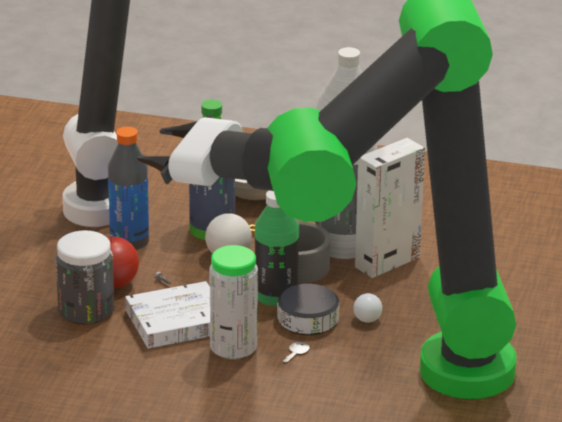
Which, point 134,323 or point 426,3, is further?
point 134,323

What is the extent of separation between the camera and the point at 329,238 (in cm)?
343.4

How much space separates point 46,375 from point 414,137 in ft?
7.829

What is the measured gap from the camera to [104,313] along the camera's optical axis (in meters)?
3.318

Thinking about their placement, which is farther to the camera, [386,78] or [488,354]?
[488,354]

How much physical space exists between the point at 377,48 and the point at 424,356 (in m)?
2.740

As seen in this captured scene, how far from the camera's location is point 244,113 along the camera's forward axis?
219.45 inches

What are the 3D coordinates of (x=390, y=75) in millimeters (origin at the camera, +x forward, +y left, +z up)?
(2879, -132, 162)

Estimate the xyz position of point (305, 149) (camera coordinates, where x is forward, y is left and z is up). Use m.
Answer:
(2.774, -0.029, 0.071)

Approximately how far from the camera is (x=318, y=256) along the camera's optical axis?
11.180ft

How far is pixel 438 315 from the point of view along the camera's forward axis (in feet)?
10.330

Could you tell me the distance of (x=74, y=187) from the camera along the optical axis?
357.8cm

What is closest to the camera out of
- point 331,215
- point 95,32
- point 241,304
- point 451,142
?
point 331,215

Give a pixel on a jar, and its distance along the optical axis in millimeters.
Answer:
[233, 302], 3197 millimeters

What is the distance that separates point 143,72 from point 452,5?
2.871 m

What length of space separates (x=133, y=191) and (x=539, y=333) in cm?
61.4

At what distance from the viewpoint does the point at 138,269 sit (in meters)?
3.446

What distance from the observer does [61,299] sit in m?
3.311
